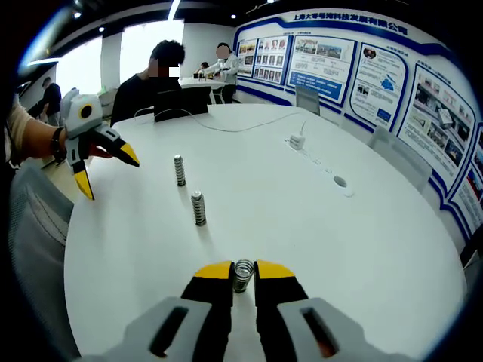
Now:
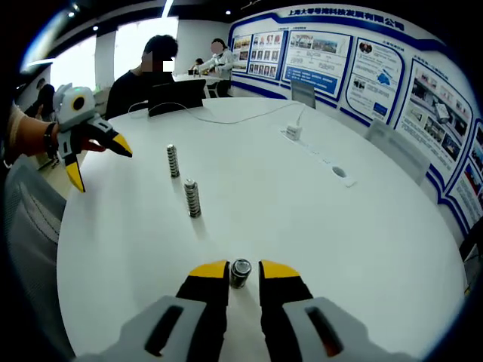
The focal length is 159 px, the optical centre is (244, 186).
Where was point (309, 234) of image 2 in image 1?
[308, 243]
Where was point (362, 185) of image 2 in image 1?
[363, 195]
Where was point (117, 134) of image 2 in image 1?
[124, 143]
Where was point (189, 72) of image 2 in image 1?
[195, 76]
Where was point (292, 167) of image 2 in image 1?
[294, 177]
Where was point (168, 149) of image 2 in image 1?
[175, 160]
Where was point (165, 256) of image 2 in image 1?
[171, 262]
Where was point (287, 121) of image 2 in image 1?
[290, 131]
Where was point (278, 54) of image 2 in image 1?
[283, 59]
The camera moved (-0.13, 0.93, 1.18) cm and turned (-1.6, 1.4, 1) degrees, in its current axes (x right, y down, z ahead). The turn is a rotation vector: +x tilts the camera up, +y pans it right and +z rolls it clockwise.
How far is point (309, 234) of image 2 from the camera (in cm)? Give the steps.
Same point in image 1: (308, 243)
Lens distortion: too large to triangulate
Depth ~ 20.2 cm
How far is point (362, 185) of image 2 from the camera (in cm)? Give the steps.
Same point in image 1: (363, 195)
Lens distortion: too large to triangulate
Depth ~ 31.3 cm
